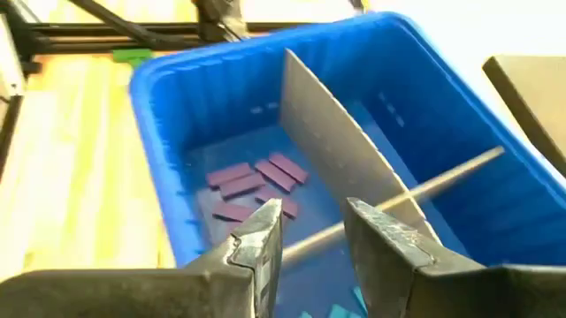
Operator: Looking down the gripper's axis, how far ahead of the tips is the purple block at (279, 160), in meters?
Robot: 0.399
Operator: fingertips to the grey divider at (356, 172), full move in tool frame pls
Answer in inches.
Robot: right 3.5, down 4.2, forward 11.2
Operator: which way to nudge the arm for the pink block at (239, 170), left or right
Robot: left
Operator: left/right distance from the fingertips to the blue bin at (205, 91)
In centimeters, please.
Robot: left 13.2
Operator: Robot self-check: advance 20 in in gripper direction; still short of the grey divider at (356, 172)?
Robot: Nope.
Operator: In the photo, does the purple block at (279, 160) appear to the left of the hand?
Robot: Yep.
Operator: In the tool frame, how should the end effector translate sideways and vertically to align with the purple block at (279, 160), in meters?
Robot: left 0.027, down 0.132
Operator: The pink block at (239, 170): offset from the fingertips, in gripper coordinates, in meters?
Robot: left 0.099, down 0.144, forward 0.377
